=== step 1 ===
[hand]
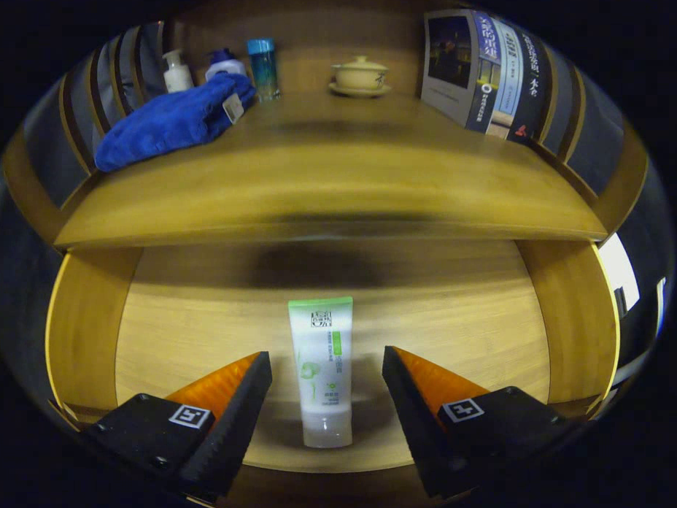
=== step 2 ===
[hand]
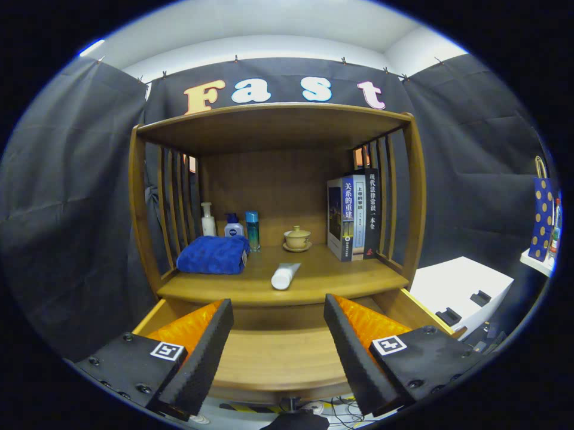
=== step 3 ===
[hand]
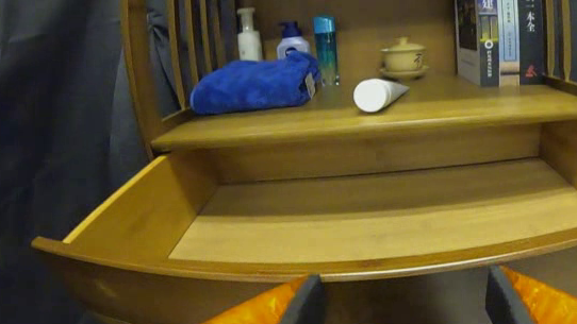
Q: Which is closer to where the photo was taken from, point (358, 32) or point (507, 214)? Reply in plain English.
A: The closer one is point (507, 214).
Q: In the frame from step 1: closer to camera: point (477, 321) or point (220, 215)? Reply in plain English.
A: Point (220, 215) is nearer.
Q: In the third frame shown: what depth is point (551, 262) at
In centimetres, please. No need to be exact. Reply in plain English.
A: Estimated at 13cm.
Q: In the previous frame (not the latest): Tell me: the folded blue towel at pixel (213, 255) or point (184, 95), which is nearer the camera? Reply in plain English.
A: The folded blue towel at pixel (213, 255) sits closer.
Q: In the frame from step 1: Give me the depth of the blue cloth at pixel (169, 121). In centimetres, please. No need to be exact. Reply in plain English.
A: I'd say 14cm.
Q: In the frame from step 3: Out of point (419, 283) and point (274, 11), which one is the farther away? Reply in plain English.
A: Probably point (274, 11).
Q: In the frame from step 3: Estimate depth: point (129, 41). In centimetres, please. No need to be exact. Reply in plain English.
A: I'd say 37cm.
